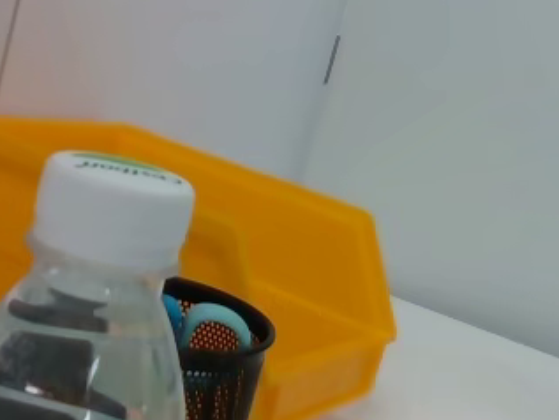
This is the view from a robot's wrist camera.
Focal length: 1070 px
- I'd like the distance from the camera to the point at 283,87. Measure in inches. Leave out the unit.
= 34.6
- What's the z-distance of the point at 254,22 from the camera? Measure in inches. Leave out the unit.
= 31.7
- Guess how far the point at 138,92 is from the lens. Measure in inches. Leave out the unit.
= 27.7
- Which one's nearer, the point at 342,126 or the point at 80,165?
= point at 80,165
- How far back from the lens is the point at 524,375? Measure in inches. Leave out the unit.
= 31.1
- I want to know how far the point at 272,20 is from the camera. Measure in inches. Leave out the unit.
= 32.5
